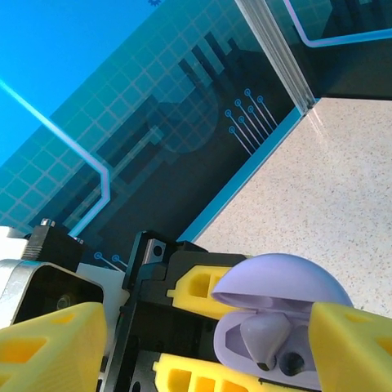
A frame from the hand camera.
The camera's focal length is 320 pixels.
I need the actual distance from the point at (25, 23) to the point at (237, 59), not the on-screen one.
a: 959mm
b: 447mm
c: 208mm
b
Tell me the distance between the camera and the empty socket at (292, 362).
a: 106mm
b: 65mm
a
In three-dimensional space, how far apart are the point at (108, 145) and the empty socket at (292, 362)?
a: 307mm
b: 647mm
b
How far away from the viewer does the point at (249, 38) sit?
a: 765mm
b: 430mm
c: 1362mm
d: 241mm
a
Roughly how far is the point at (213, 212) from the point at (48, 127) in the actual scene?
a: 702mm
b: 247mm
c: 416mm
d: 147mm
c
Order the point at (213, 212) and the point at (25, 23) by distance to the camera: which is closest?
a: the point at (25, 23)
b: the point at (213, 212)
a
I want to know how far the point at (108, 145) is from the camera.
a: 692mm
b: 338mm
a
Give me the direct distance from the point at (66, 113) to the point at (249, 38).
a: 459mm
b: 273mm
a
